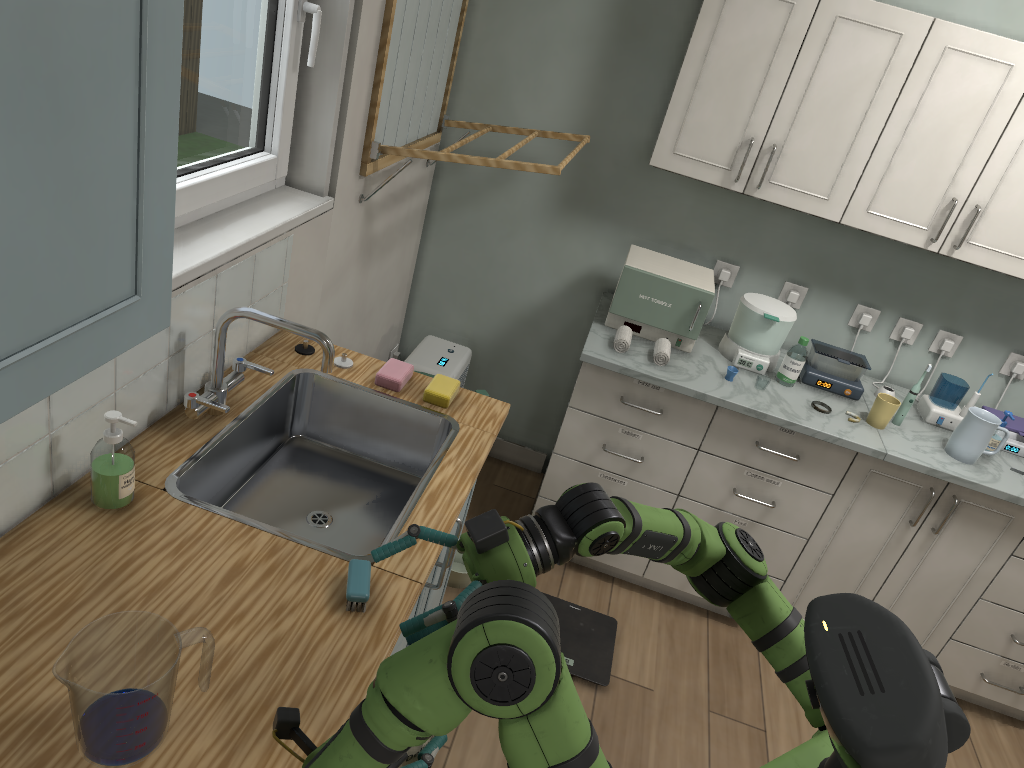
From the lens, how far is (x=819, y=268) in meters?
2.676

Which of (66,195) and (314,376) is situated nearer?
(66,195)

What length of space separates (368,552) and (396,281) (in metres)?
1.448

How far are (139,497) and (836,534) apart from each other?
206.4cm

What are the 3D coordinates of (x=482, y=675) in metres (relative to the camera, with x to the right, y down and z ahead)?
(-0.023, 0.225, 0.593)

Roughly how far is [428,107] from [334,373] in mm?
1113

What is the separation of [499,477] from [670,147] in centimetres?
147.0

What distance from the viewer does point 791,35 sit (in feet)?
7.236

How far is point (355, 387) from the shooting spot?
5.794 ft

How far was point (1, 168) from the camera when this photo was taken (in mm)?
561

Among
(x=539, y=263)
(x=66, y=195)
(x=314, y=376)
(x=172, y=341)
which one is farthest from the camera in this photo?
(x=539, y=263)

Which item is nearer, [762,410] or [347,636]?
[347,636]

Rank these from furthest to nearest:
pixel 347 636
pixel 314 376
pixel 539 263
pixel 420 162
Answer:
pixel 539 263
pixel 420 162
pixel 314 376
pixel 347 636

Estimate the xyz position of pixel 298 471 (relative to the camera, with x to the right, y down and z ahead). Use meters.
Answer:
(-0.484, 0.198, 1.739)

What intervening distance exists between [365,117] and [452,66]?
2.221 ft

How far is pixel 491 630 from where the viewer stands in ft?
1.940

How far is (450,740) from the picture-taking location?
2.065 m

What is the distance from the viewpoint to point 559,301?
293.6 centimetres

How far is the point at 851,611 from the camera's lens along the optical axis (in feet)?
2.289

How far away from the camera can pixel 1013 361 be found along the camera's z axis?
265.7 cm

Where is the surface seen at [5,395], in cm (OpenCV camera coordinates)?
(-42.3, 1.0, 64.1)

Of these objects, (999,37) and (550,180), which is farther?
(550,180)

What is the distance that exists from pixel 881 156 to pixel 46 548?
2.320 meters
